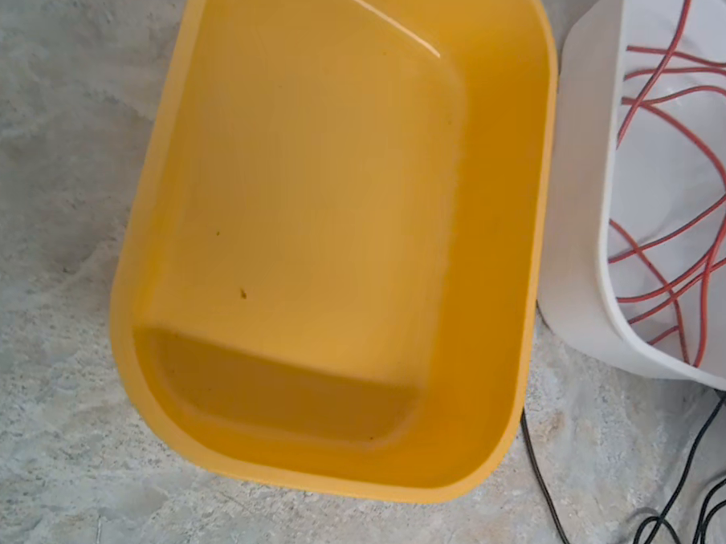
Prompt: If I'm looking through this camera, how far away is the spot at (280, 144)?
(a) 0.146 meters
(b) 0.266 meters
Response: (b)

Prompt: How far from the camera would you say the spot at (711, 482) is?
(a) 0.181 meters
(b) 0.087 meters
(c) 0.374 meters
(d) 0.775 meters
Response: (c)

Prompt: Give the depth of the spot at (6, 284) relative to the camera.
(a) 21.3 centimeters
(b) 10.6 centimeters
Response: (a)

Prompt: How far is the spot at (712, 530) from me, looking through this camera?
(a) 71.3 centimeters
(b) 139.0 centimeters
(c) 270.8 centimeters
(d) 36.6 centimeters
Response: (d)

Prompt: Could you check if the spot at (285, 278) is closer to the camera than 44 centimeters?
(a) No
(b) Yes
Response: (b)

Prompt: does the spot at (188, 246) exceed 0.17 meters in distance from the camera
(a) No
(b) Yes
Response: (b)

